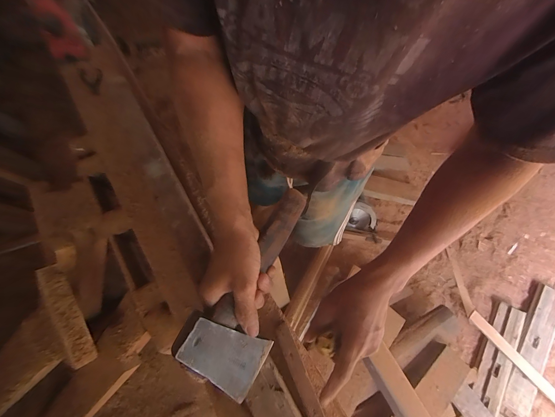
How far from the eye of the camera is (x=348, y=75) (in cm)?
21.7

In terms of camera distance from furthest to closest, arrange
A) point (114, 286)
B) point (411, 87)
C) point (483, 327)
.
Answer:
point (483, 327) → point (114, 286) → point (411, 87)

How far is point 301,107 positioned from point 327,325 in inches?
11.09

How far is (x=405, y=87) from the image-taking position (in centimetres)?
22.2

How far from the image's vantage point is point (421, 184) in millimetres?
1475

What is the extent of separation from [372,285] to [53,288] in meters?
0.556

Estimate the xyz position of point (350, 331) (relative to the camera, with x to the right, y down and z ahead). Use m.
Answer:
(0.092, 0.156, 0.307)

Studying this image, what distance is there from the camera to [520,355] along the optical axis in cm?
99.7

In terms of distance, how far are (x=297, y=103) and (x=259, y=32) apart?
7.7cm

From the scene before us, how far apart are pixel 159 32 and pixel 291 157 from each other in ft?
6.747

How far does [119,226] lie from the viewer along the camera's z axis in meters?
0.505

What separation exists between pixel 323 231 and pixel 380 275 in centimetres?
45.6

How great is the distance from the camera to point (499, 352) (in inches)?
39.53

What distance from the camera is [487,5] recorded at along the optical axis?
0.155 m

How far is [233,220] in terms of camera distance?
289 millimetres

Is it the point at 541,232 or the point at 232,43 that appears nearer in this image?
the point at 232,43

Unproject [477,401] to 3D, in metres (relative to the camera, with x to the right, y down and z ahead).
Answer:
(0.738, 0.712, 0.893)

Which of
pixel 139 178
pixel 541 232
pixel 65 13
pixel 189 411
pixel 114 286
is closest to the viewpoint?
pixel 139 178

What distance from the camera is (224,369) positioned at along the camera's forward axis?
28.4 centimetres

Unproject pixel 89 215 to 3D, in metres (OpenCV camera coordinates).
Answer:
(-0.430, 0.015, 0.554)

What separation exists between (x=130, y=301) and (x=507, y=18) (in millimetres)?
688

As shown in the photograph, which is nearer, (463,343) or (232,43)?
(232,43)
